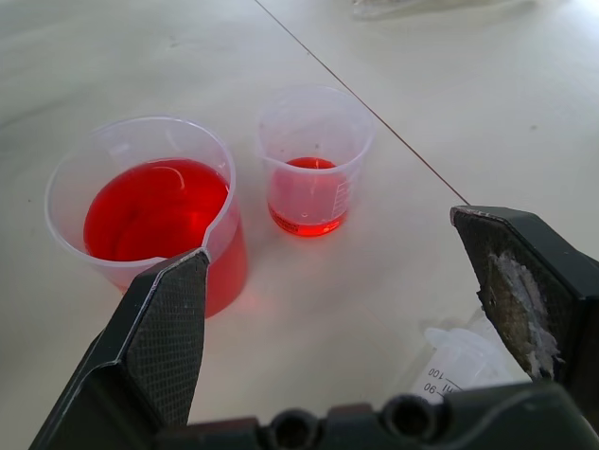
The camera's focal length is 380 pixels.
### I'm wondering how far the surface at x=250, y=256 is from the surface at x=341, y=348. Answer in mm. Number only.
86

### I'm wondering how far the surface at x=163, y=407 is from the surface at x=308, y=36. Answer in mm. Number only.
402

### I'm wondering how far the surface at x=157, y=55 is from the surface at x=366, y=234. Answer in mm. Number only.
284

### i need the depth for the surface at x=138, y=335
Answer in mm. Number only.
63

